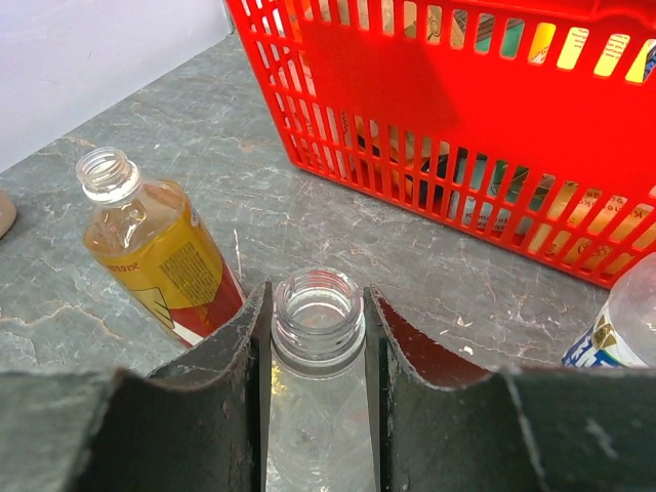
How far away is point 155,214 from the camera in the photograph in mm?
234

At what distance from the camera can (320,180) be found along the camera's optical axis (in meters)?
0.45

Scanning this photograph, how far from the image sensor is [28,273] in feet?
1.36

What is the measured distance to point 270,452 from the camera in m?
0.29

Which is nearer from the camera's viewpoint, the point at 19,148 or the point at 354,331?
the point at 354,331

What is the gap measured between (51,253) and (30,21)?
0.35 m

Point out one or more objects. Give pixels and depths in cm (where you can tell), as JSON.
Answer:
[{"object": "capless yellow-and-red labelled bottle", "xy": [156, 247], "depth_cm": 24.0}, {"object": "clear bottle", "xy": [315, 410]}, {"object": "upright bottle", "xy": [622, 327], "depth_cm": 17.0}]

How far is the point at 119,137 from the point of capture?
1.802 ft

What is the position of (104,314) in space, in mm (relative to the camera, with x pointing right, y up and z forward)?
(-209, -63, 374)

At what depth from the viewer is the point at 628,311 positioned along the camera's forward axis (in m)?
0.17

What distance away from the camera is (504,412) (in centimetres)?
4.1

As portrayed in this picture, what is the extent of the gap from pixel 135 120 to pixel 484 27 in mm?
503

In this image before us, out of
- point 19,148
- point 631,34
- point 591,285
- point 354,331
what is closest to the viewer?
point 354,331

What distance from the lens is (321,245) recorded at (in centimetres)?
39.8

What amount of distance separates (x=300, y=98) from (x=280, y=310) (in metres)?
0.28

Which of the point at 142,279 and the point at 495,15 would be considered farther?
the point at 142,279

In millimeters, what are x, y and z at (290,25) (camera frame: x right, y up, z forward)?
(-27, 168, 301)

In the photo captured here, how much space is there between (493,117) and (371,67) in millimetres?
93
